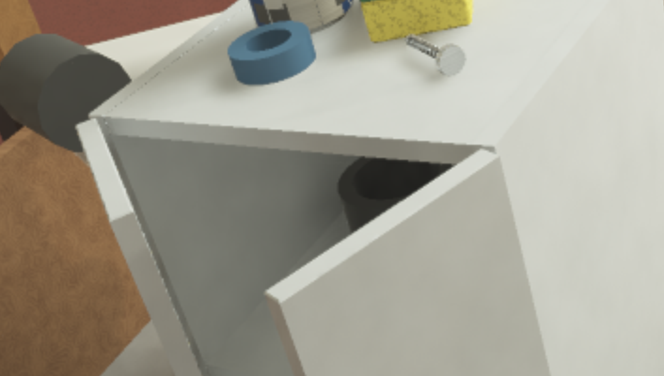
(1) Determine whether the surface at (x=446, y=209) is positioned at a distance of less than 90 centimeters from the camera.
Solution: yes
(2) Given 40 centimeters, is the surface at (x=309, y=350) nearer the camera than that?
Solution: no
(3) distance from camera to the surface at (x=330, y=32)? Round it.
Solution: 80 centimeters
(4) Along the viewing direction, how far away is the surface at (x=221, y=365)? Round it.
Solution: 89 centimeters
